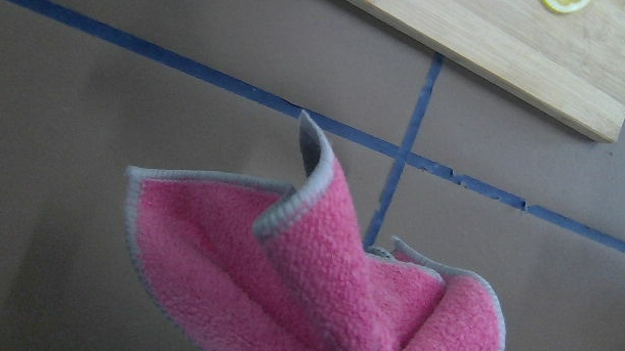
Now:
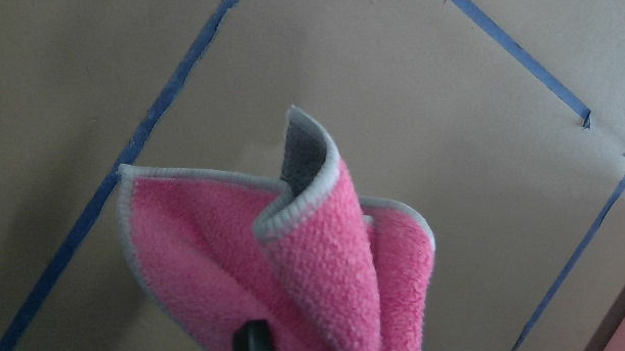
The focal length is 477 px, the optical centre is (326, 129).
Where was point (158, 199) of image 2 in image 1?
moved
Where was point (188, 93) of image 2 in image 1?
hidden
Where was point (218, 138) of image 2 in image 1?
hidden
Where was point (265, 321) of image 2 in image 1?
moved
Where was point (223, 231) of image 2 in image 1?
moved
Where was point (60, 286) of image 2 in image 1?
out of view
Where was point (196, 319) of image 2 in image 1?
moved
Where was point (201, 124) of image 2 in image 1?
hidden
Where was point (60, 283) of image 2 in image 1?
out of view
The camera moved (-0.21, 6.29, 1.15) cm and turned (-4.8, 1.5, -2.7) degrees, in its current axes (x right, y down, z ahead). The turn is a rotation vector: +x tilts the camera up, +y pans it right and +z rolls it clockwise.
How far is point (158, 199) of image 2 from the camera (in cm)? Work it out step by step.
Same point in image 1: it moved, so can't triangulate
Estimated depth ≈ 20.3 cm
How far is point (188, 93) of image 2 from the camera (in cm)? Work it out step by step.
Same point in image 1: hidden, so can't triangulate
Estimated depth ≈ 30.4 cm
